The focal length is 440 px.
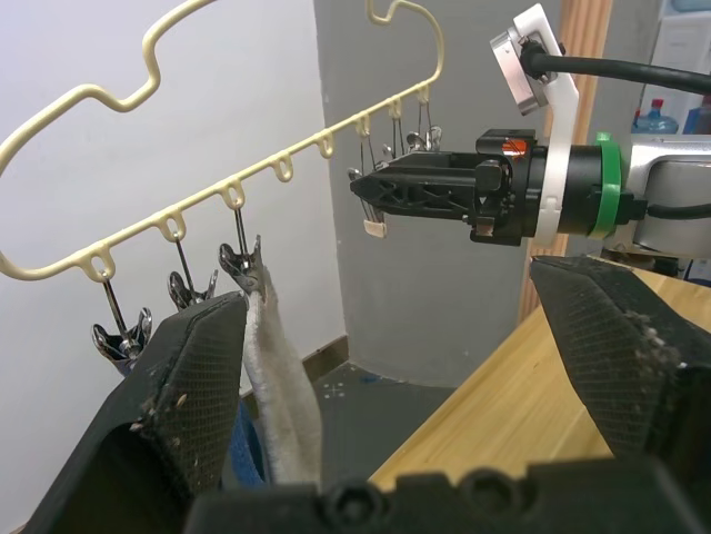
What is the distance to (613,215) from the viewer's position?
0.654ft

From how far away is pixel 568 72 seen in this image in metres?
0.195

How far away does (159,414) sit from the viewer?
62 mm

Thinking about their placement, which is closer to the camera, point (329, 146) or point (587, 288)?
point (587, 288)

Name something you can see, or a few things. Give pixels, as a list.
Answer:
- hanger [223, 189]

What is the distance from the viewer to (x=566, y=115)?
0.657 feet

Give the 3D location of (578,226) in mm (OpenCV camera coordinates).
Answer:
(106, -20, 211)

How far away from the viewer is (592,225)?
20.7 centimetres

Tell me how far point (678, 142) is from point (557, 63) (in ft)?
0.204

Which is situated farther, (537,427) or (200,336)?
(537,427)

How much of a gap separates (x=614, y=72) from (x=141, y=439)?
0.700 feet

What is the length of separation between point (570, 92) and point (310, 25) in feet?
2.997

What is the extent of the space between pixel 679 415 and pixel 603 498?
0.021m

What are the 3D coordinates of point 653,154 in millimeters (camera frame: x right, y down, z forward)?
(130, -50, 192)

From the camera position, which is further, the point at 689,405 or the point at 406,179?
the point at 406,179

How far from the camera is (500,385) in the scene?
0.411m

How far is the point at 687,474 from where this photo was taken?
62 mm

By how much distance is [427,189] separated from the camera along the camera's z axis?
21.7 cm
